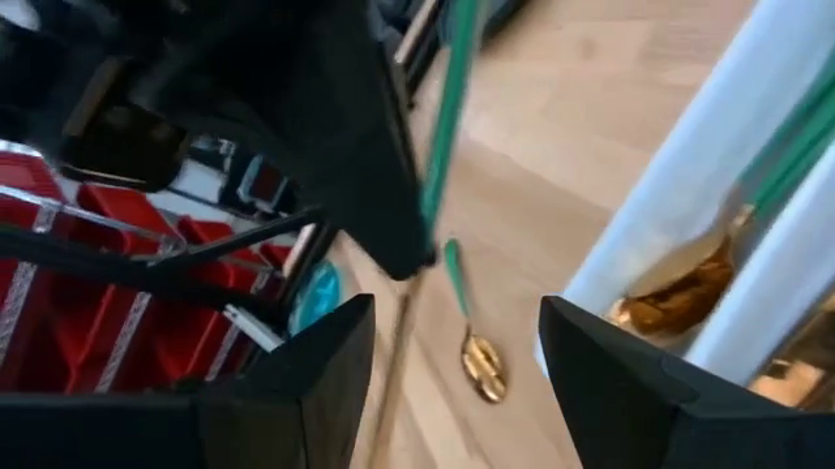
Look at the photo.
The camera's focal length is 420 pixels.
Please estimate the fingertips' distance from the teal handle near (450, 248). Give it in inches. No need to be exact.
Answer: I'd put it at 12 inches.
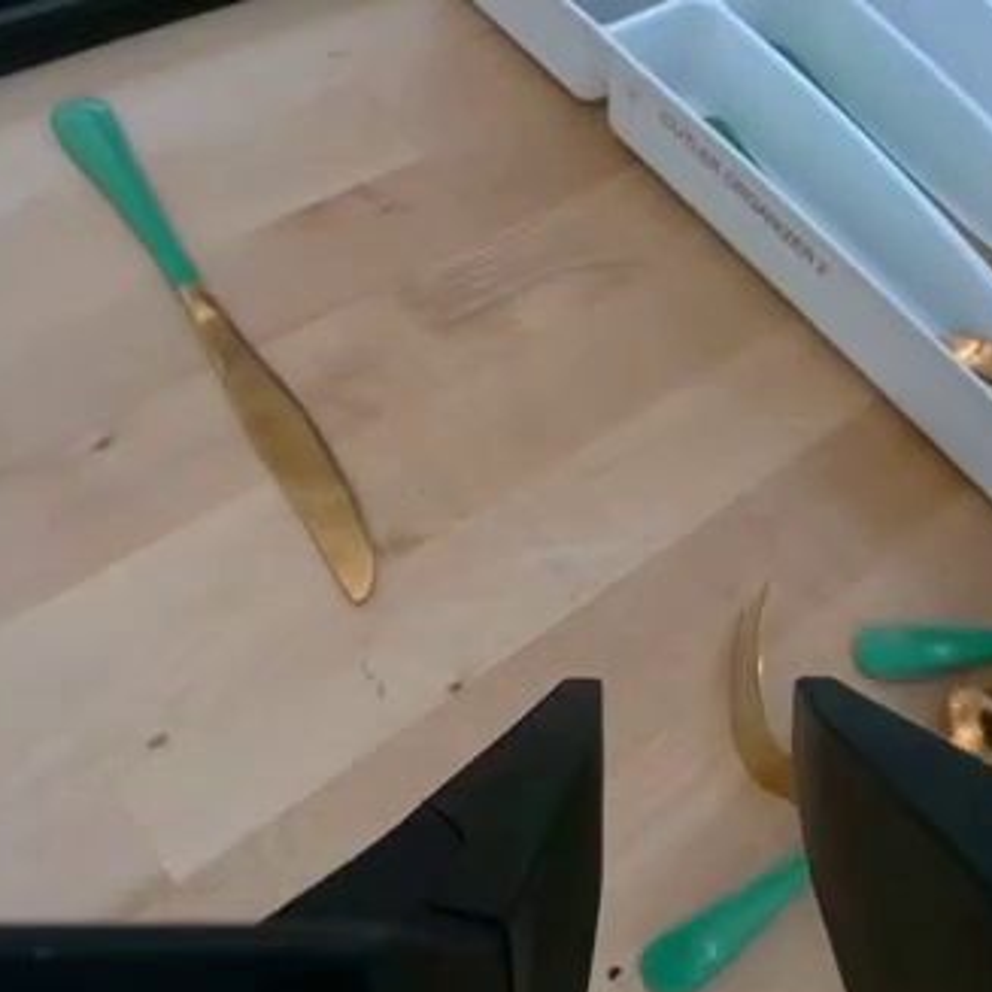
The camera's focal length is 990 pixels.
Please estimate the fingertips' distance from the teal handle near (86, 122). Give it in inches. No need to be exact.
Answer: I'd put it at 15 inches.
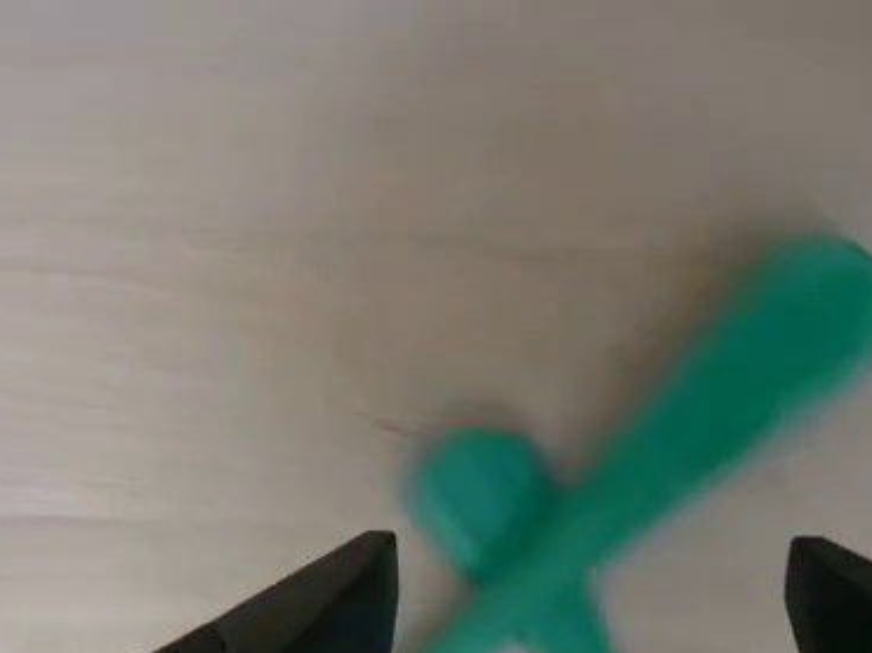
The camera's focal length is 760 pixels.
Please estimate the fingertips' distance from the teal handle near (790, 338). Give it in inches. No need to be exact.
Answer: I'd put it at 2 inches.
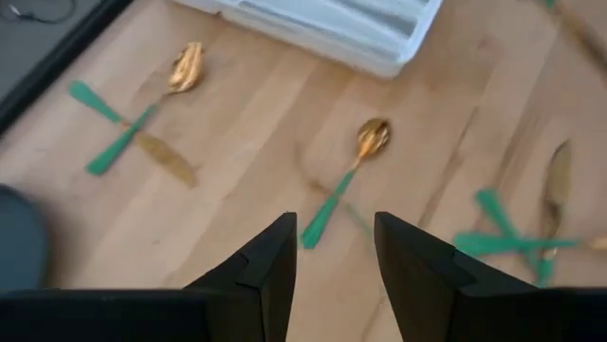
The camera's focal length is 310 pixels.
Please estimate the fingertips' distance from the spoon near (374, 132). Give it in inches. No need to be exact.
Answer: I'd put it at 10 inches.
